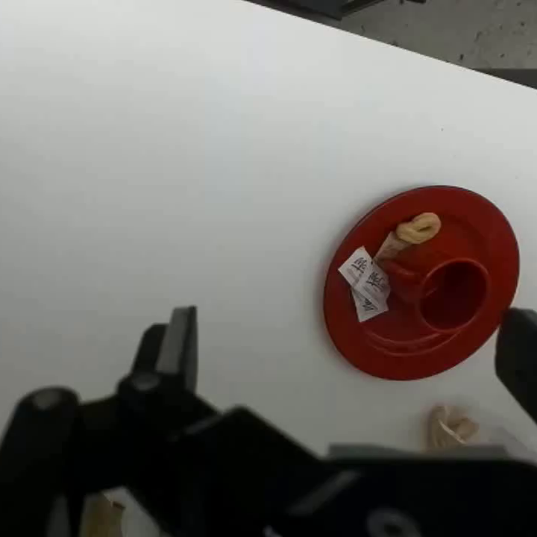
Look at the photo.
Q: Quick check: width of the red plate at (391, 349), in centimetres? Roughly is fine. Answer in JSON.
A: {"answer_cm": 26}
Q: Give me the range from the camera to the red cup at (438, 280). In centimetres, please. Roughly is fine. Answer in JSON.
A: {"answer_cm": 68}
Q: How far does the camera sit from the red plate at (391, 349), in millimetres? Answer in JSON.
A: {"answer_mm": 706}
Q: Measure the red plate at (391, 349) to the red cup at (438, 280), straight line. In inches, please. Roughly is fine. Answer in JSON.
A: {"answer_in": 4}
